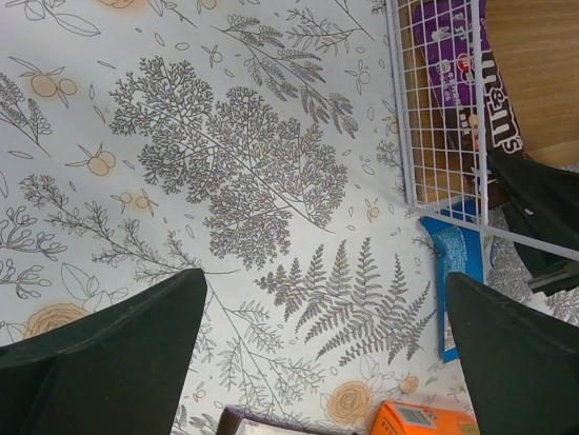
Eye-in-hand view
Along the gripper's pointing direction, the purple pack located at <452, 17> lies ahead of the fingertips by six inches.
Taken left-right from the claw, the purple pack located at <452, 17> is located three inches right.
